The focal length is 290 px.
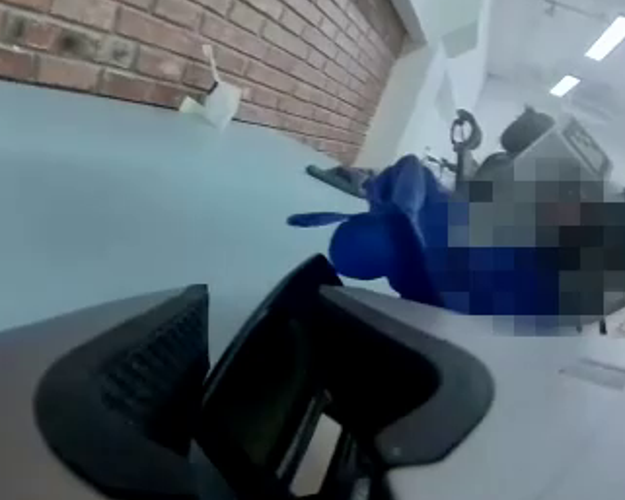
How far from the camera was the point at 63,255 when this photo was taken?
15.5cm

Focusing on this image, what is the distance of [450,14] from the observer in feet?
4.021

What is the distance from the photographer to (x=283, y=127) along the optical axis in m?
0.922

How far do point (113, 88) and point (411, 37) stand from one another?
1518 mm

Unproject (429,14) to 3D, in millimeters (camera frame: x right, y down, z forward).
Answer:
(608, -1048, 1067)

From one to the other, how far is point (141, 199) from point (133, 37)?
395 mm

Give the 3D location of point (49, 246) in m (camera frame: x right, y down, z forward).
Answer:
(-0.168, 0.010, 0.153)

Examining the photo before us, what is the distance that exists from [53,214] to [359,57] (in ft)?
4.133

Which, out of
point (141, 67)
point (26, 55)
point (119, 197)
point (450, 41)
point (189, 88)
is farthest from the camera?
point (450, 41)

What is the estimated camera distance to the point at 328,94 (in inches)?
40.54

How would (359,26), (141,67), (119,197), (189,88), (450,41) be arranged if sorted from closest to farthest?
(119,197) < (141,67) < (189,88) < (359,26) < (450,41)

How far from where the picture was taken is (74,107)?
1.027 feet

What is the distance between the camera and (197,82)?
554 mm

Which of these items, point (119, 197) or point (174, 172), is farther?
point (174, 172)

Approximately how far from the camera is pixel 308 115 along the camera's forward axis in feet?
3.303

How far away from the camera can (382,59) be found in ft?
4.098

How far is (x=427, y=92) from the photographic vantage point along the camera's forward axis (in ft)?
4.743

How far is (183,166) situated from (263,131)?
47.3 cm

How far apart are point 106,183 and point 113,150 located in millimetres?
83

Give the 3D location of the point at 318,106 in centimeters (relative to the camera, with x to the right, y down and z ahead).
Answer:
(3.4, -53.5, 102.2)

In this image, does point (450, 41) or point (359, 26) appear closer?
point (359, 26)

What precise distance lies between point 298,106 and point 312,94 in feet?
0.270

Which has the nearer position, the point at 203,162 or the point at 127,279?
the point at 127,279
